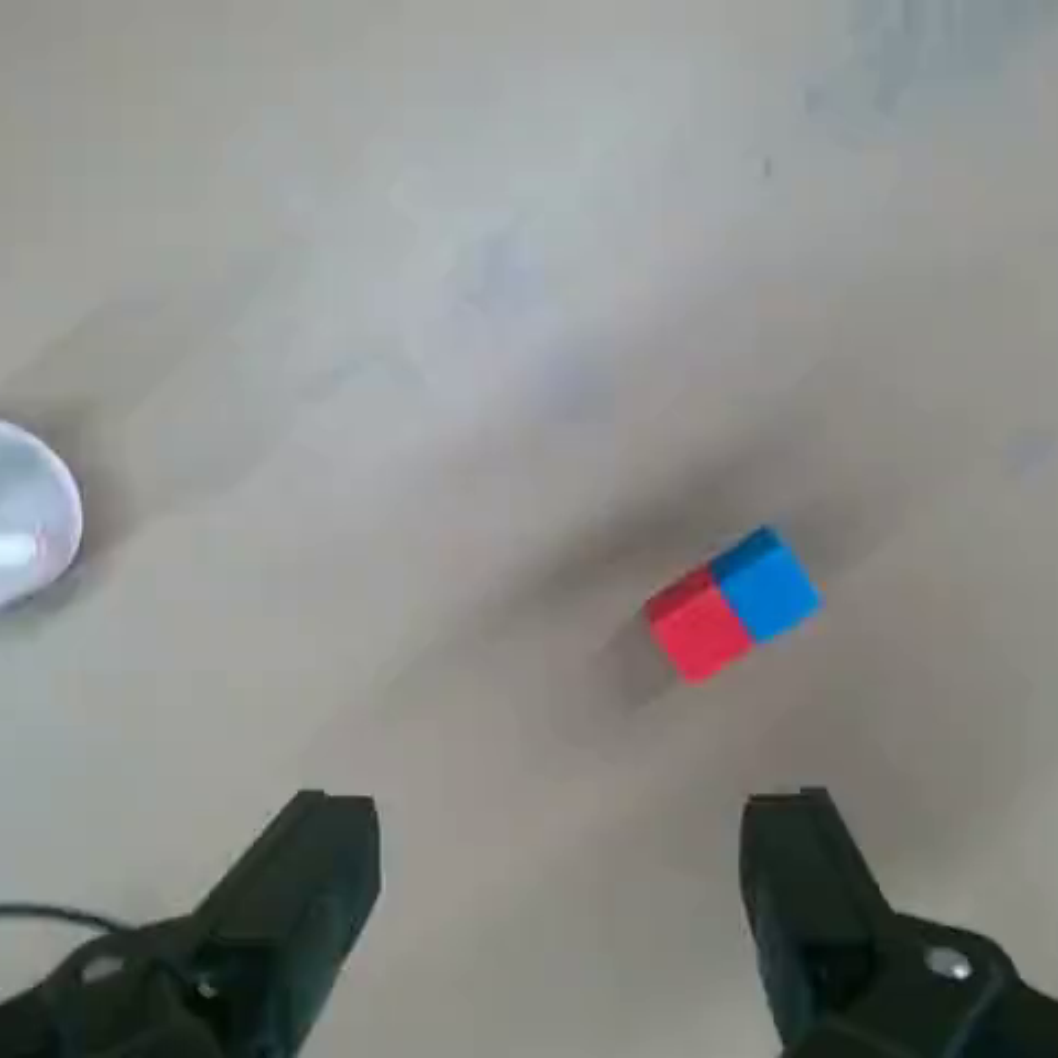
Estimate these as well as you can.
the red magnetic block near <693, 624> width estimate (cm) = 3.4
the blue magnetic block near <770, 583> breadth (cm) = 3.6
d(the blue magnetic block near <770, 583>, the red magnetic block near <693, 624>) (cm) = 3.9
